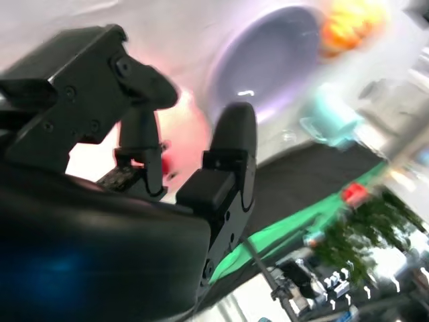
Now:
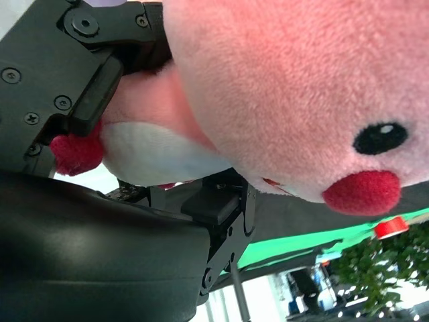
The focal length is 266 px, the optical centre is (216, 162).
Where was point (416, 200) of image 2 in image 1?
[361, 167]
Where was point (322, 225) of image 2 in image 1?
[305, 203]
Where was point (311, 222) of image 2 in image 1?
[296, 203]
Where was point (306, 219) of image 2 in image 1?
[292, 201]
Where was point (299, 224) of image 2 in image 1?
[289, 207]
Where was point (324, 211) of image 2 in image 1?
[302, 193]
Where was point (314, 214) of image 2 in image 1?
[296, 197]
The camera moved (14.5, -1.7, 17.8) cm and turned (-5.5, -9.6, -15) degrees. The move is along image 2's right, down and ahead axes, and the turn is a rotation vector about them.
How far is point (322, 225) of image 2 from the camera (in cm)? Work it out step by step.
In image 1: (305, 203)
Lens distortion: small
Without the rotation = (305, 203) rotated by (5.5, 9.6, 15) degrees = (344, 208)
Parallax in x = 344 - 322 = 22 px
Pixels from centre = 344 - 216 = 128 px
Depth = (focal length × move right - pixels from centre × move ahead) / parallax = (266 × 14.5 - 128 × 17.8) / 22 = (3857 - 2278.4) / 22 = 1578.6 / 22 = 71.8 cm
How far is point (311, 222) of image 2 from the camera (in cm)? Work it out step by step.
In image 1: (296, 203)
Lens distortion: small
Without the rotation = (296, 203) rotated by (5.5, 9.6, 15) degrees = (335, 205)
Parallax in x = 335 - 311 = 24 px
Pixels from centre = 335 - 216 = 119 px
Depth = (focal length × move right - pixels from centre × move ahead) / parallax = (266 × 14.5 - 119 × 17.8) / 24 = (3857 - 2118.2) / 24 = 1738.8 / 24 = 72.5 cm
